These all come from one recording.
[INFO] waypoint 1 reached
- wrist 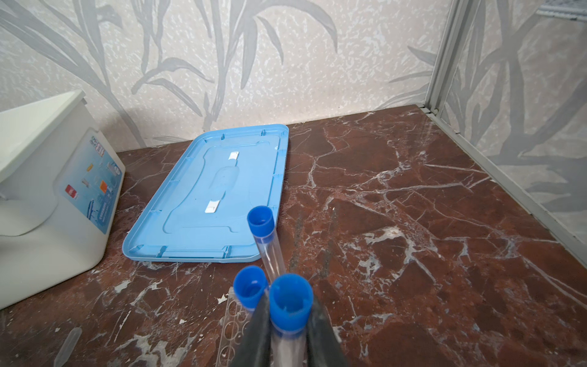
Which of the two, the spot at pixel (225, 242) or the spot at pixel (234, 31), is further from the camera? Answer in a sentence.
When the spot at pixel (225, 242) and the spot at pixel (234, 31) are compared by camera distance, the farther is the spot at pixel (234, 31).
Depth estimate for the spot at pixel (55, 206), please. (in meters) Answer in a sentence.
The photo places the spot at pixel (55, 206) at a depth of 0.269m.
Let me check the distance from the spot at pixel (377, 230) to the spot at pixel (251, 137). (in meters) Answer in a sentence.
The Euclidean distance from the spot at pixel (377, 230) to the spot at pixel (251, 137) measures 0.349m.
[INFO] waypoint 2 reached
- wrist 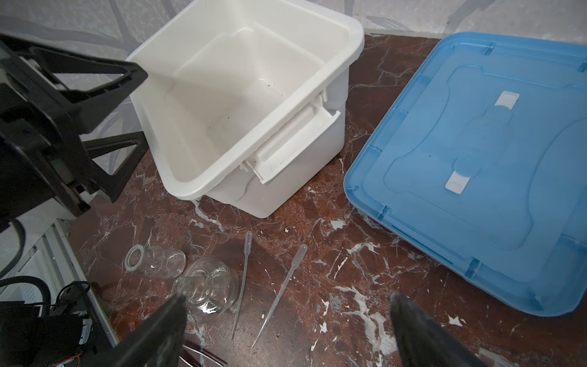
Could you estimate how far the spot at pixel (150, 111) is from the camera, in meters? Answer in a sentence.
Looking through the camera, the spot at pixel (150, 111) is about 0.283m away.
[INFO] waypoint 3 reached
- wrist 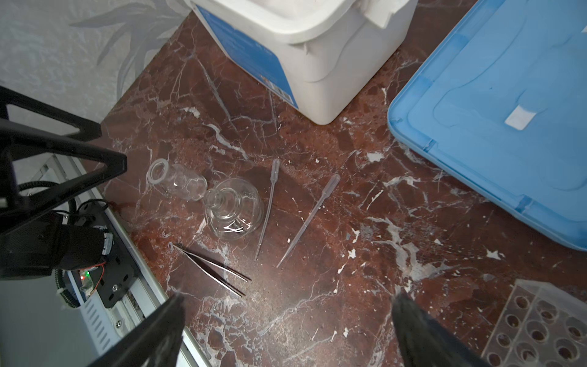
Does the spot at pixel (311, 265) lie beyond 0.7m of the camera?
no
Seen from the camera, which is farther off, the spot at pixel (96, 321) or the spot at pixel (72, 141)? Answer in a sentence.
Of the spot at pixel (96, 321) and the spot at pixel (72, 141), the one farther from the camera is the spot at pixel (96, 321).
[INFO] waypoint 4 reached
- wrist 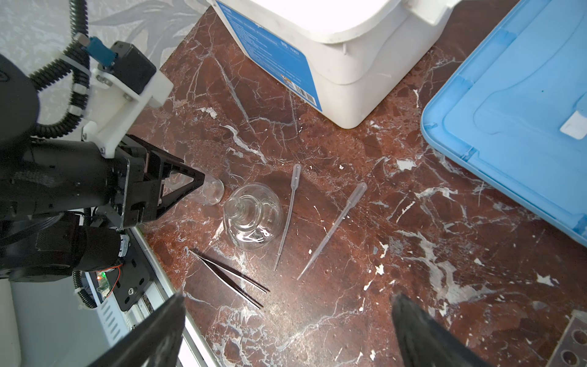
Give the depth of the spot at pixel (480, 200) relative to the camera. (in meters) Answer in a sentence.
Measured from the camera, the spot at pixel (480, 200) is 0.227m away.
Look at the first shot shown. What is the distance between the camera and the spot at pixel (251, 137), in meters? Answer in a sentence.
The estimated depth of the spot at pixel (251, 137) from the camera is 0.509m.
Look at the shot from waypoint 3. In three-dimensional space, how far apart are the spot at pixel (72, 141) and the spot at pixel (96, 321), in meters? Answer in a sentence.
The real-world distance between the spot at pixel (72, 141) and the spot at pixel (96, 321) is approximately 0.342m.
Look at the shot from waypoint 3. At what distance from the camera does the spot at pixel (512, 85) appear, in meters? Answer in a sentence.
Along the camera's viewing axis, the spot at pixel (512, 85) is 0.251m out.
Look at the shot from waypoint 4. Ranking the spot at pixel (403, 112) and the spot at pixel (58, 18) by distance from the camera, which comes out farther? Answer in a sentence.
Comparing the spot at pixel (403, 112) with the spot at pixel (58, 18), the object at greater depth is the spot at pixel (58, 18).
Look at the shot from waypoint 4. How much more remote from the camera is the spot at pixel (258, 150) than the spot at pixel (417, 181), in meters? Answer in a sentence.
The additional distance from the camera to the spot at pixel (258, 150), beyond the spot at pixel (417, 181), is 0.086m.
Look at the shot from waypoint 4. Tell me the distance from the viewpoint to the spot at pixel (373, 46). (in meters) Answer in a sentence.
The spot at pixel (373, 46) appears at a camera distance of 0.174m.
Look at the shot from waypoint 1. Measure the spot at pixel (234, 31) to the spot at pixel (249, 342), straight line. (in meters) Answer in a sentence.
Measured point to point, the spot at pixel (234, 31) and the spot at pixel (249, 342) are 0.535m apart.
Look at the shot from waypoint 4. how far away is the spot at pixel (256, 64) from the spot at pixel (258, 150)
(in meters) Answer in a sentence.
Going straight from the spot at pixel (258, 150) to the spot at pixel (256, 64) covers 0.167m.
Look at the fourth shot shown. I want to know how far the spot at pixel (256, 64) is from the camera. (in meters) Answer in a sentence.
The distance from the camera to the spot at pixel (256, 64) is 0.389m.
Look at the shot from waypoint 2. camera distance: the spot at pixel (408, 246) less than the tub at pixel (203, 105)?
yes
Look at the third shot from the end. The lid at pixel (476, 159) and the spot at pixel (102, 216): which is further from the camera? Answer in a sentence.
Between the lid at pixel (476, 159) and the spot at pixel (102, 216), the greater distance from the camera belongs to the spot at pixel (102, 216).
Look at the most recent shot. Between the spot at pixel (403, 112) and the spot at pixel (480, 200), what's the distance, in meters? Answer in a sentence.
The direct distance between the spot at pixel (403, 112) and the spot at pixel (480, 200) works out to 0.132m.
